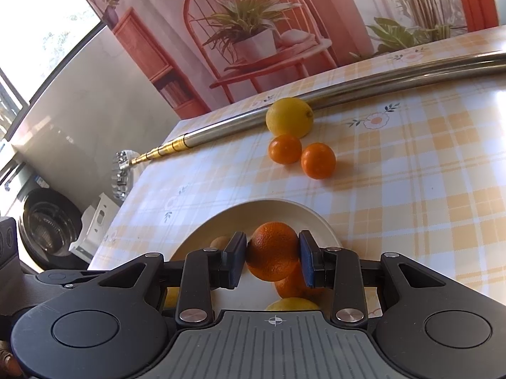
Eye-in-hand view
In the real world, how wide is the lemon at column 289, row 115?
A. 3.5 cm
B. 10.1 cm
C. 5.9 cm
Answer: C. 5.9 cm
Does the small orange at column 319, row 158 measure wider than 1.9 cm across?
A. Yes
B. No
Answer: A. Yes
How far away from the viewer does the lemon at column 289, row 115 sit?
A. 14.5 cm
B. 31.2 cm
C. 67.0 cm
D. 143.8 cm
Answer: B. 31.2 cm
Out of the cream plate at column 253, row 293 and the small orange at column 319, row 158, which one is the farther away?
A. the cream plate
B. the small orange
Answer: B. the small orange
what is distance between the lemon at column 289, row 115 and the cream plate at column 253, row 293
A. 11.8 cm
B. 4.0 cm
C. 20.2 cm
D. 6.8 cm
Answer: C. 20.2 cm
